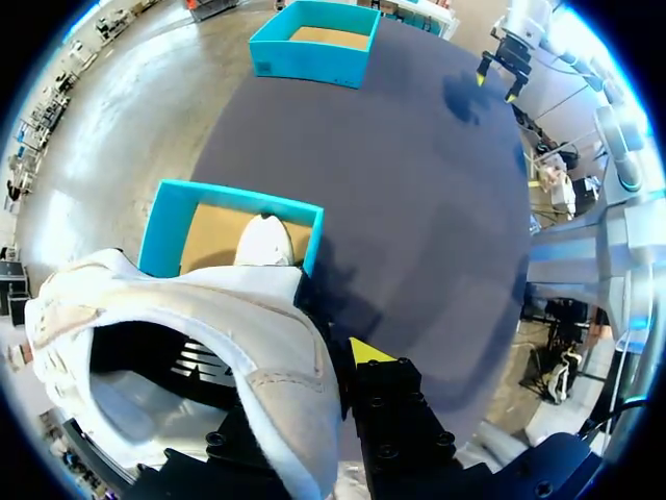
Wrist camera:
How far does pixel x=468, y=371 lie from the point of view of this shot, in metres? ~0.449 metres
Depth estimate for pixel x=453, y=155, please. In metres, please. ~0.480 metres
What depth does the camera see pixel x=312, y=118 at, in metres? ~0.457 metres
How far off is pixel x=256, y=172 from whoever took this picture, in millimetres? ~440 millimetres
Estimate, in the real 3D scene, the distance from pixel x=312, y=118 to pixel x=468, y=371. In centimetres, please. ~76.7 centimetres
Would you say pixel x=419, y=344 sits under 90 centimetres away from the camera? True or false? true
